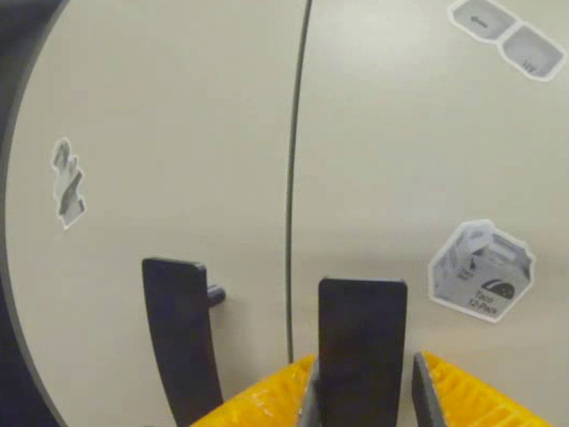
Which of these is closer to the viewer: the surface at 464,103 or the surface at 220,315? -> the surface at 464,103
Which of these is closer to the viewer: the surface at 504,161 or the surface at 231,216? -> the surface at 504,161
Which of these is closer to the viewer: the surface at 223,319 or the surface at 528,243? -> the surface at 528,243
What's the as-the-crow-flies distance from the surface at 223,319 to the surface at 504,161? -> approx. 0.157 m
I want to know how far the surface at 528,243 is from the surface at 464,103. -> approx. 0.078 m
